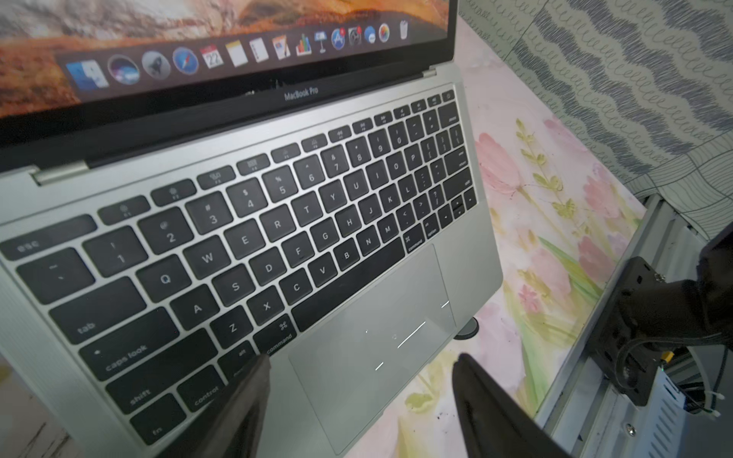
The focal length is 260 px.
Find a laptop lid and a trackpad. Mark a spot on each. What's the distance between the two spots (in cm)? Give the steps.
Laptop lid: pixel (126, 77), depth ≈ 10.6 cm
Trackpad: pixel (360, 358), depth ≈ 18.3 cm
Gap across the image ≈ 17.5 cm
Depth gap = 18.3 − 10.6 = 7.7 cm
Straight-line distance = √(gap across the image² + depth gap²) = √(17.5² + 7.7²) = 19.1 cm
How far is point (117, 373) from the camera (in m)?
0.112
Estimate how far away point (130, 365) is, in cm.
11.4
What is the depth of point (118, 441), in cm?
11.3
